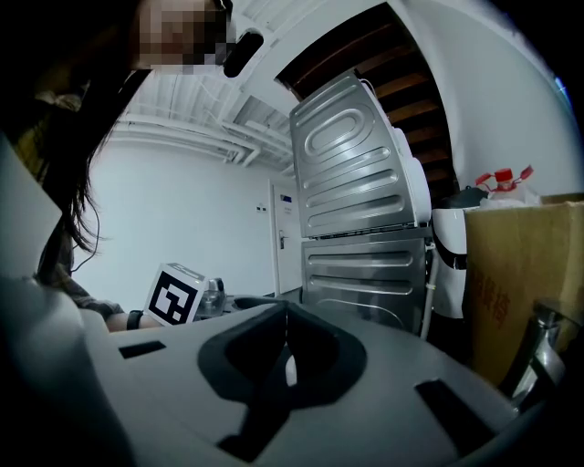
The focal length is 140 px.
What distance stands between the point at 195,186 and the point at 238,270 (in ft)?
4.140

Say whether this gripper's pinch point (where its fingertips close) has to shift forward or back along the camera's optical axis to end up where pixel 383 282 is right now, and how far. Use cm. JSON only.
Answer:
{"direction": "forward", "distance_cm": 28.3}

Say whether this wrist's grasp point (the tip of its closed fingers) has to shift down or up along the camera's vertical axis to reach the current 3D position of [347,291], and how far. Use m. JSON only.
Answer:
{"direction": "down", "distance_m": 0.162}

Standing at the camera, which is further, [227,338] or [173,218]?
[173,218]

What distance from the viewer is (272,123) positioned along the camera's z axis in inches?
63.38

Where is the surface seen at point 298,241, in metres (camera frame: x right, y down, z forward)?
(0.155, 0.120, 2.573)

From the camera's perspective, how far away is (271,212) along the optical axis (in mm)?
2256

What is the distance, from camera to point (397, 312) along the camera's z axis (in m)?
0.344

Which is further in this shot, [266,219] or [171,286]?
[266,219]

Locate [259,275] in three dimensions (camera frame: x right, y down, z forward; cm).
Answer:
(-46.4, 61.7, 200.1)

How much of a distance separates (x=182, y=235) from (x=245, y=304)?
1.703 metres

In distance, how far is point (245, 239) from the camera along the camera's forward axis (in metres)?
1.926

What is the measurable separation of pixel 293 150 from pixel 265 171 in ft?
5.866

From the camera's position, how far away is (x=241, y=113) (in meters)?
1.360

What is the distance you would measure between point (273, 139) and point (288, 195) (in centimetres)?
106.8

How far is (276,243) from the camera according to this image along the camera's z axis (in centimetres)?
224.5

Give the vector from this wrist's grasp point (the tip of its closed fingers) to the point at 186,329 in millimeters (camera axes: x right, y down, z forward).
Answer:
(-49, -2, -52)

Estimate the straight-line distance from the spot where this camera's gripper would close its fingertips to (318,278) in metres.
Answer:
0.507

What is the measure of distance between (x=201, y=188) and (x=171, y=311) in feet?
6.344

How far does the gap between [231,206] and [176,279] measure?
1910 millimetres

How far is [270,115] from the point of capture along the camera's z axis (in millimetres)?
1465

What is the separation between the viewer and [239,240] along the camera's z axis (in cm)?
186.8

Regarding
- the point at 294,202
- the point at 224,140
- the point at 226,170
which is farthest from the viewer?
the point at 294,202

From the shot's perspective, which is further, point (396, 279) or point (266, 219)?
point (266, 219)

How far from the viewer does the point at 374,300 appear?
0.404m

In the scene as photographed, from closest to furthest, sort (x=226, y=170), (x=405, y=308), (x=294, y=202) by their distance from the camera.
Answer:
1. (x=405, y=308)
2. (x=226, y=170)
3. (x=294, y=202)

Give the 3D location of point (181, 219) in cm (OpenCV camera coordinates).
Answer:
(-131.0, -18.6, 139.8)
